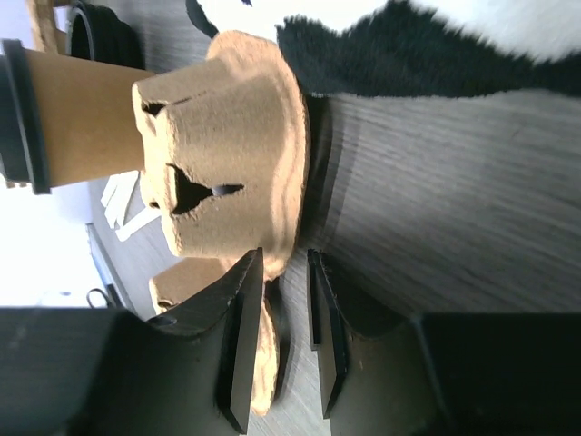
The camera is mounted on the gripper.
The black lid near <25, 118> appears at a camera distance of 17.8 centimeters.
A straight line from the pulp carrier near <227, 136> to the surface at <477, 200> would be 8.4 centimeters long.
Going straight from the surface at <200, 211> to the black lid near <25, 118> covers 11.6 centimeters.
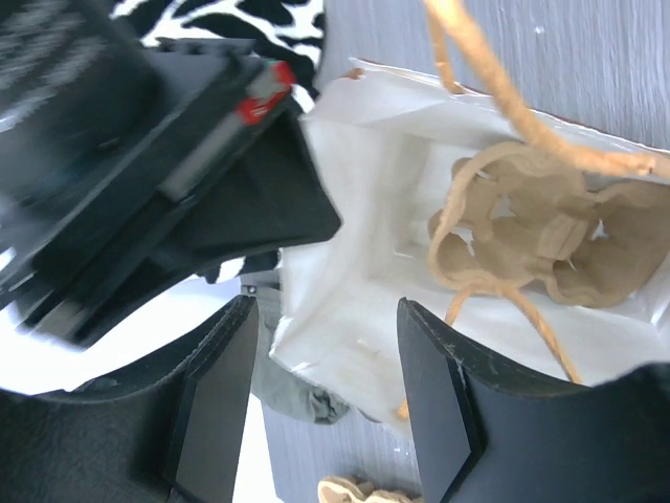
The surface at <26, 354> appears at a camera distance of 60.5 centimeters.
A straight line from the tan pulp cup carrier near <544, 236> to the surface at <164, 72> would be 27.2 centimeters long.
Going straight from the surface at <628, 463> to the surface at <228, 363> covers 8.7 centimeters.
